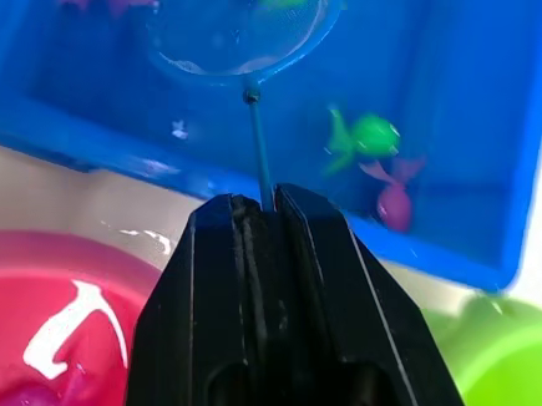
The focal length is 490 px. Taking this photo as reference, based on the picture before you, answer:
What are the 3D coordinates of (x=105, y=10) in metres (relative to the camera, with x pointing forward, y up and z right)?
(0.184, 0.076, -0.066)

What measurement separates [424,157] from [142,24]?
13.9cm

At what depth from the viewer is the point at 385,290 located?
0.066 m

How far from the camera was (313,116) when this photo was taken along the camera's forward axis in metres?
0.223

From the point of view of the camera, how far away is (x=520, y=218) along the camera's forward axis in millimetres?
198

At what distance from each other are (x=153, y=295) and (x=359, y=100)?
190 millimetres

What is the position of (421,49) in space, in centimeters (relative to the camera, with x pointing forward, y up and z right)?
(24.8, 7.8, 7.6)

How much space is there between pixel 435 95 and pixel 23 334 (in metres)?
0.204

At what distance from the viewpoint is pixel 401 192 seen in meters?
0.231

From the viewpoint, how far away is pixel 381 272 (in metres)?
0.068

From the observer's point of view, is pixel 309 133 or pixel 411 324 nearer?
pixel 411 324

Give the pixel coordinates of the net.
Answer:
(239,10)

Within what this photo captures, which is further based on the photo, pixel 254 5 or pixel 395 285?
pixel 254 5

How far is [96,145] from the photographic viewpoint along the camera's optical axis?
0.130m

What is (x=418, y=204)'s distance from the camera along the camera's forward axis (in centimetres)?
22.9

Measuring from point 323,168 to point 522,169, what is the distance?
8.0 cm

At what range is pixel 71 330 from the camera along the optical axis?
177mm

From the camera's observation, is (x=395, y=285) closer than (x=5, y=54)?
Yes
